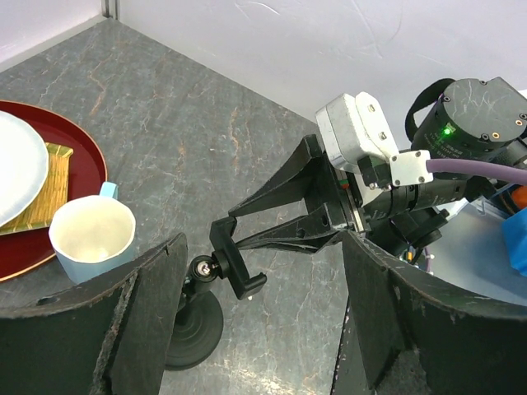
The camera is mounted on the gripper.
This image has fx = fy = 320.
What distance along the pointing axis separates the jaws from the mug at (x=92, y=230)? roughly 11.2 cm
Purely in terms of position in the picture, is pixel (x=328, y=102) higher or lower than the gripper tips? higher
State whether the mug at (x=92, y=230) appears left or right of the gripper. left
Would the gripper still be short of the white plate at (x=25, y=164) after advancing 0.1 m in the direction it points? yep
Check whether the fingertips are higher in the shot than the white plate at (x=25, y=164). nope
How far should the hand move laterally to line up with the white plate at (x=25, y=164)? 31.0 cm left
